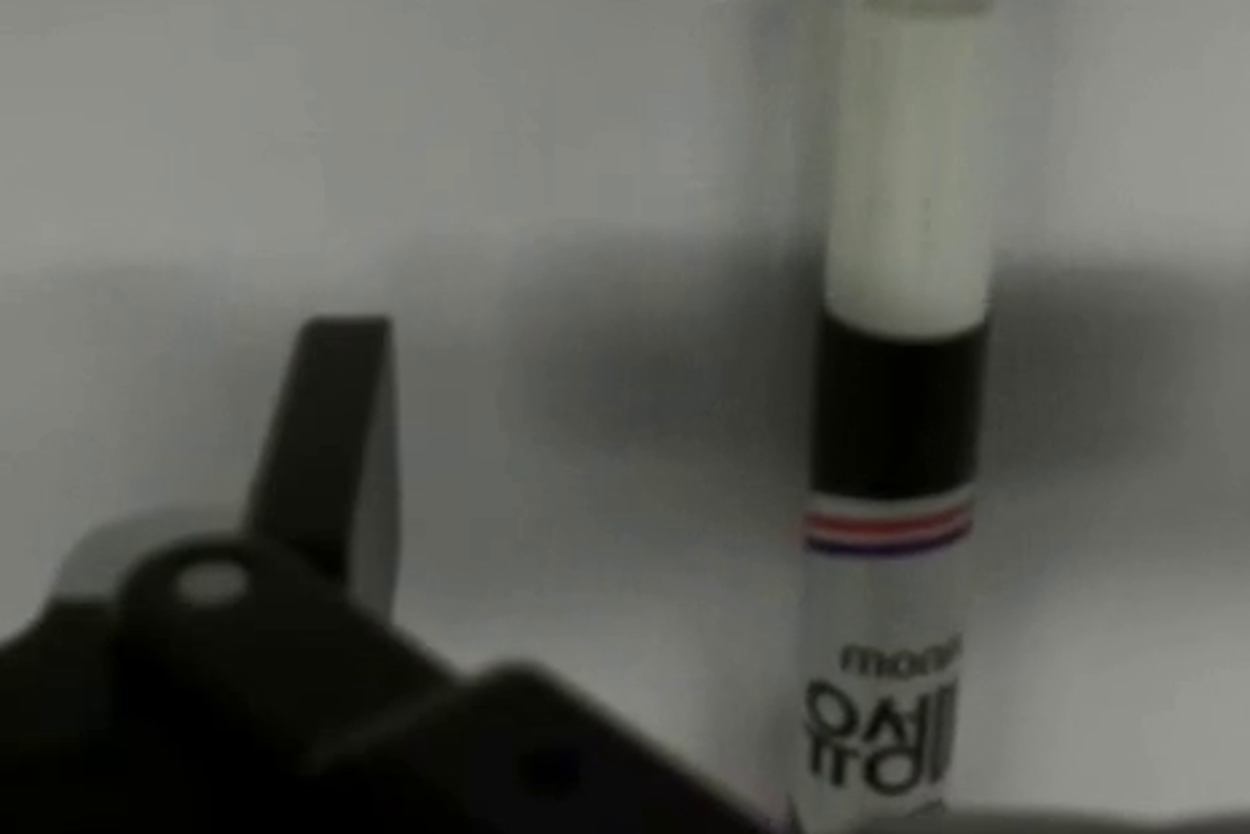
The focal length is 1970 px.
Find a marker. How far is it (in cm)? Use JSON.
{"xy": [907, 282], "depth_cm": 16.9}
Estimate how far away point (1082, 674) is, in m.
0.20
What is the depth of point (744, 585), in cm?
19.7
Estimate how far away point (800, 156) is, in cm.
18.0
